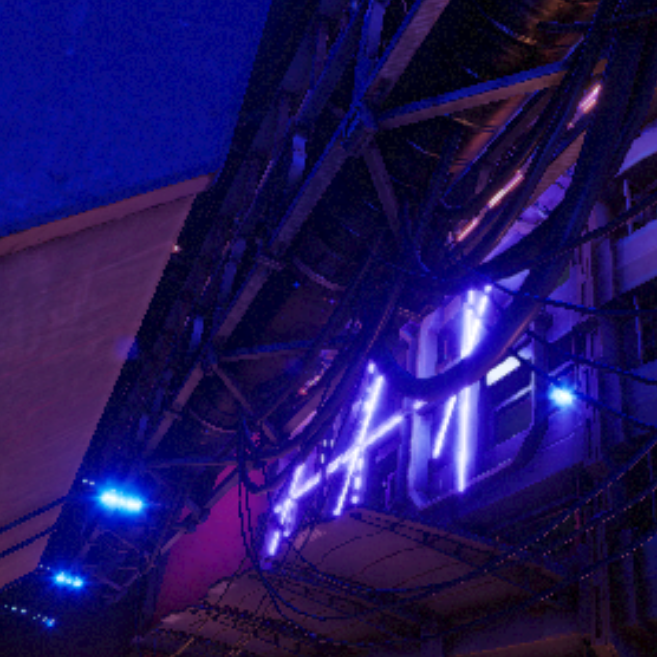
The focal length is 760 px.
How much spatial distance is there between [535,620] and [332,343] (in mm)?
7063

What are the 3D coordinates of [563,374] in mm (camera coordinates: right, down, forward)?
(4885, 1032, 17048)

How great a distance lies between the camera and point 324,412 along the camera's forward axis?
835 centimetres

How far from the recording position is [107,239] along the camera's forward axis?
379 cm

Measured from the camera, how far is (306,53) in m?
12.2

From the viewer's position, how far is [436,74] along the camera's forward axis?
7330 mm

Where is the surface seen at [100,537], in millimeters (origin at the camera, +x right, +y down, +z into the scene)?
(-6774, 6187, 21314)

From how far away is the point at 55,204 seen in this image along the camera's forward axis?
10.7ft

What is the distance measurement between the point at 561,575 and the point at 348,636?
7.99 metres

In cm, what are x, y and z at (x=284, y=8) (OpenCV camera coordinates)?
(-77, -501, 1212)

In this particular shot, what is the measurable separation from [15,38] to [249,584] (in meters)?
15.3

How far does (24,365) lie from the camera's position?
4496mm

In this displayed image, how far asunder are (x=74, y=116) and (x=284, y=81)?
31.8ft

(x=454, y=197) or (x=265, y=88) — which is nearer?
(x=454, y=197)

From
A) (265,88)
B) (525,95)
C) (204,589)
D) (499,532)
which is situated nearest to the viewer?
(525,95)

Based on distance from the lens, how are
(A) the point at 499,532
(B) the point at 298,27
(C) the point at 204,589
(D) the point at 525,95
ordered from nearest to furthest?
(D) the point at 525,95 → (B) the point at 298,27 → (A) the point at 499,532 → (C) the point at 204,589

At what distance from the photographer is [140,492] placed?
1732cm

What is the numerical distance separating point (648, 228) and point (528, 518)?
6.15 meters

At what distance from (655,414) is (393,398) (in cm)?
1173

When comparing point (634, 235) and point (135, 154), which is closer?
point (135, 154)

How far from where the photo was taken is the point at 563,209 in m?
5.39

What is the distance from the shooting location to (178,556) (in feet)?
96.3

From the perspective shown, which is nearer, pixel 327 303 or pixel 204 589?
pixel 327 303
